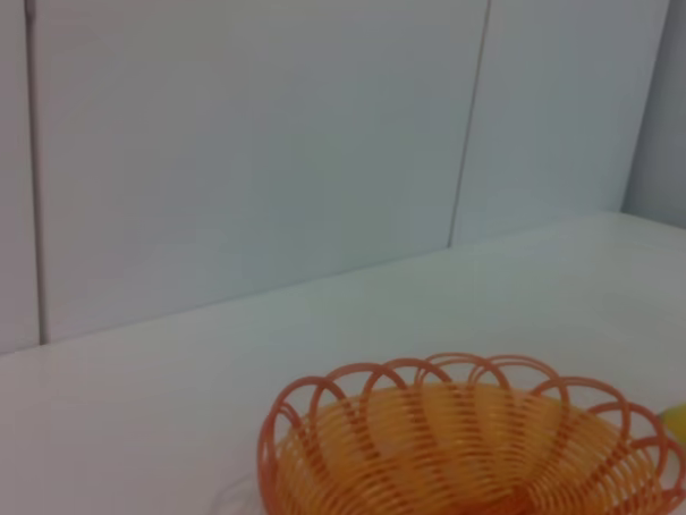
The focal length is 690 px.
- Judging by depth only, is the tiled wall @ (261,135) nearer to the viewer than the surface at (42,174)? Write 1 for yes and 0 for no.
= 0
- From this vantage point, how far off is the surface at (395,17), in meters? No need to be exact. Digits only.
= 0.52
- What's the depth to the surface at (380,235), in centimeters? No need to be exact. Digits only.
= 59
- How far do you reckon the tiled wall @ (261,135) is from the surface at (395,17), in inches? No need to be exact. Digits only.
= 6
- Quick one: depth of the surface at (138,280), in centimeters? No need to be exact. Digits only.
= 44
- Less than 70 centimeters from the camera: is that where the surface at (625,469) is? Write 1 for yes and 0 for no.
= 1
